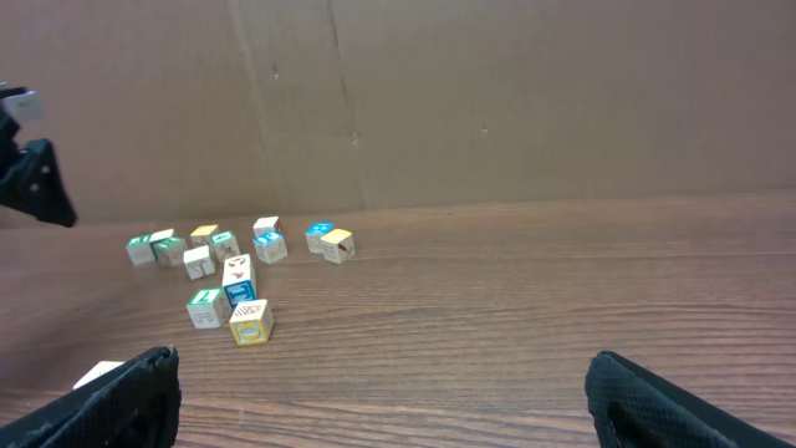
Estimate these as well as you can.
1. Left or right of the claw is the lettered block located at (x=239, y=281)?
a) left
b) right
a
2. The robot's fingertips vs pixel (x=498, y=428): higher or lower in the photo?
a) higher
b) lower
a
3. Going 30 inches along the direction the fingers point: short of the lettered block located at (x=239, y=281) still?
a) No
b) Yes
a
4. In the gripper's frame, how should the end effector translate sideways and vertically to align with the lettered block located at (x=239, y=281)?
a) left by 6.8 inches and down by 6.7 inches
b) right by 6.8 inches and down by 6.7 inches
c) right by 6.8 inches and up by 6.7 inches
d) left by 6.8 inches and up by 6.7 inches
a
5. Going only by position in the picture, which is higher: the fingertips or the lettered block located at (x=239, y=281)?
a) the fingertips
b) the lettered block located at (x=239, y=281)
b
